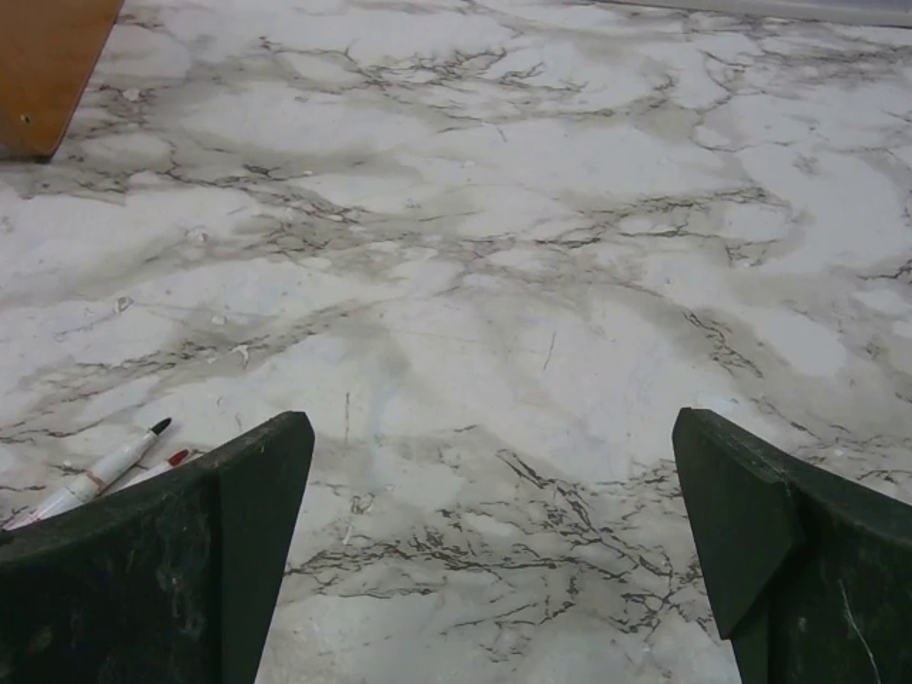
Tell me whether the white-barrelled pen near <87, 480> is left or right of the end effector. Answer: left
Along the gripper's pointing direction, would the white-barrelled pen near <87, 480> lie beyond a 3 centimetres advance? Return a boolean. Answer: false
